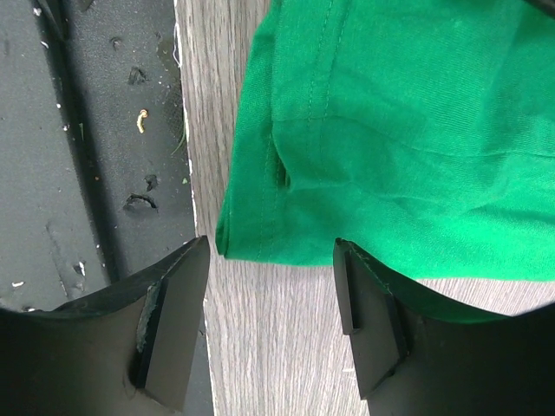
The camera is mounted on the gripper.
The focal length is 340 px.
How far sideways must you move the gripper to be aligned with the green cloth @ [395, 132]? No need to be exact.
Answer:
right 5 cm
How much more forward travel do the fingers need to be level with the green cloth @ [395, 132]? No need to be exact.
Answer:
about 2 cm
